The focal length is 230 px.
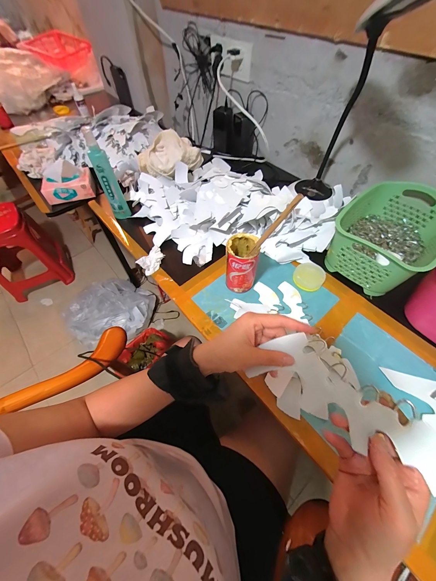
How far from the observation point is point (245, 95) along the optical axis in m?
0.705

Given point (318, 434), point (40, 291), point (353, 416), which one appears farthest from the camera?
point (40, 291)

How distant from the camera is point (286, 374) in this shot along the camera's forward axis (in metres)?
0.380

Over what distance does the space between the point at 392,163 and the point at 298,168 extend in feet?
0.858

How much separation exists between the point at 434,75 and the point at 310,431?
26.20 inches

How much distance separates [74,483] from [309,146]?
0.846 meters

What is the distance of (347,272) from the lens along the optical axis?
50.4cm

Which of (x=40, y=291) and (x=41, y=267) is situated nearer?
(x=40, y=291)

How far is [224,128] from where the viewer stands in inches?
29.82

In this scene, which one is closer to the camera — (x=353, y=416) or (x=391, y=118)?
(x=353, y=416)

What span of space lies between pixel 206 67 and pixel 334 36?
0.412m

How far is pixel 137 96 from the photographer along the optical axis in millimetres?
920

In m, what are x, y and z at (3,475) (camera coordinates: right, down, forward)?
(-0.173, 0.149, 0.182)

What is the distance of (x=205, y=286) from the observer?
0.532 meters

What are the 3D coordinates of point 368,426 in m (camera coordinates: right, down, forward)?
(0.152, 0.138, 0.229)

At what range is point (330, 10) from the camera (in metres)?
0.421

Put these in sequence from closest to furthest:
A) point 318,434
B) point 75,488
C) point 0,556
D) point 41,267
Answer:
point 0,556
point 75,488
point 318,434
point 41,267

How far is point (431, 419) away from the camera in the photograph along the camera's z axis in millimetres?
370

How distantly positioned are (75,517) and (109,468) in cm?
4.3

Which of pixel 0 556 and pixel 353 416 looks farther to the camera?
pixel 353 416

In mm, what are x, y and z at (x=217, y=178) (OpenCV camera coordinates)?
(-2, -281, 569)

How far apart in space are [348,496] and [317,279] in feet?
1.214

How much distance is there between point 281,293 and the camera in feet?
1.629
